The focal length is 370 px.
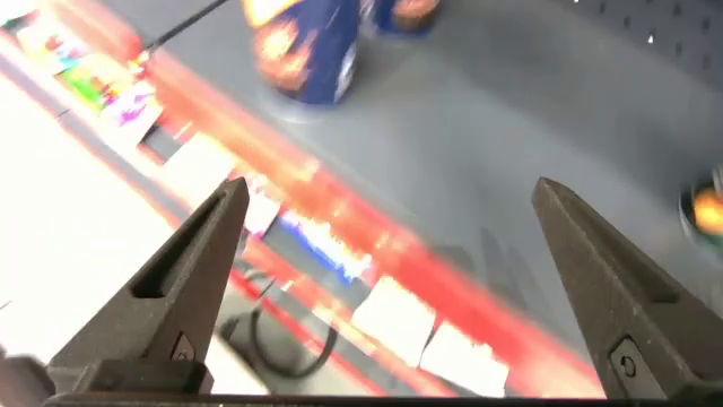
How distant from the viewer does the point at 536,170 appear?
276 mm

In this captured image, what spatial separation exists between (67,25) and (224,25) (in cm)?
12.5

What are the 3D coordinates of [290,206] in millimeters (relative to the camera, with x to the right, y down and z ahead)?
(-47, 2, 259)

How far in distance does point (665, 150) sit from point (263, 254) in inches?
12.96

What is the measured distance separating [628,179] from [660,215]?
0.034 metres

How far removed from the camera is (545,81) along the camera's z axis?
313 mm

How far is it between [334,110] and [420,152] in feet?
0.231

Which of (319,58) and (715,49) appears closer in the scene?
(319,58)

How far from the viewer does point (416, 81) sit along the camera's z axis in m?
0.295

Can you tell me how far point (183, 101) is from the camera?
279 mm

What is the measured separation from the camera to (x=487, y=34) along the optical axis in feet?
1.074

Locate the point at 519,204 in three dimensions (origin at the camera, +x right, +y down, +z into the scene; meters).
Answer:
(0.114, 0.000, 0.262)

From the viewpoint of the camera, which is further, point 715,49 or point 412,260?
point 715,49

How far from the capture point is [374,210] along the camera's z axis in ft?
0.804

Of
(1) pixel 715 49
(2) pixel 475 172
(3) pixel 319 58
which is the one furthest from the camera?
(1) pixel 715 49

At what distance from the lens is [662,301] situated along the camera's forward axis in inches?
3.06

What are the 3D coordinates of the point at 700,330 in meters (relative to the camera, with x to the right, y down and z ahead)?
(0.064, 0.024, 0.069)

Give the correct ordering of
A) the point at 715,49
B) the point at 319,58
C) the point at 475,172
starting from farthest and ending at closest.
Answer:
the point at 715,49 → the point at 475,172 → the point at 319,58

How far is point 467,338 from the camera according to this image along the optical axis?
23.6cm

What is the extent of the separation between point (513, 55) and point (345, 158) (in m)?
0.185

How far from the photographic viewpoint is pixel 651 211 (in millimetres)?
275

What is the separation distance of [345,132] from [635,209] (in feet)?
0.735

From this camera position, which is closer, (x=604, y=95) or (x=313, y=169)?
(x=313, y=169)
